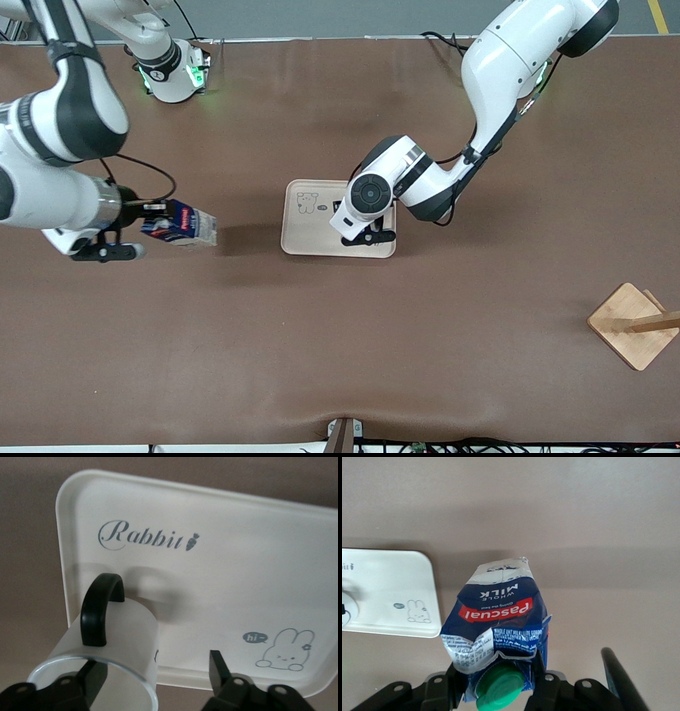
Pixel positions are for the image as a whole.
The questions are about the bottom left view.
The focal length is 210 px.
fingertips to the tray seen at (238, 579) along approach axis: 3.6 centimetres
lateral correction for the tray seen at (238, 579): right
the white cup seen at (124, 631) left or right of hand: left
